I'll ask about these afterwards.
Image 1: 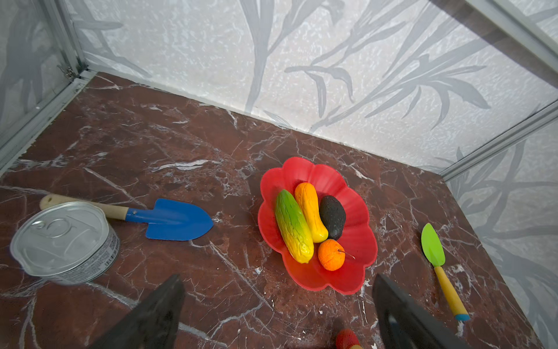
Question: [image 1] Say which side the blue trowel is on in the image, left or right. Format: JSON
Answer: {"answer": "left"}

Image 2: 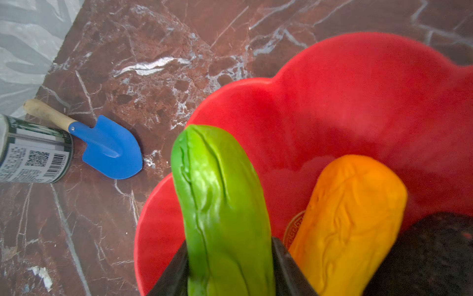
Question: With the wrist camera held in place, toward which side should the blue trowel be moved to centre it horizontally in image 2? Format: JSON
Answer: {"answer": "right"}

